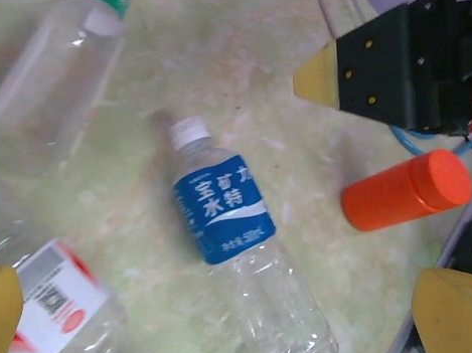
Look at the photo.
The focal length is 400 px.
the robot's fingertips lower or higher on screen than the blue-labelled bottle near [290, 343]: Higher
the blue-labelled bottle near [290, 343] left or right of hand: Right
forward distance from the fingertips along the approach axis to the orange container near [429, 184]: 20 centimetres
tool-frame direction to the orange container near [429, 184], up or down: Down
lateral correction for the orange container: Right by 18 centimetres
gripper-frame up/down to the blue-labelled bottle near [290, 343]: Down by 19 centimetres
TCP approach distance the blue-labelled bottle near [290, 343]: 11 centimetres
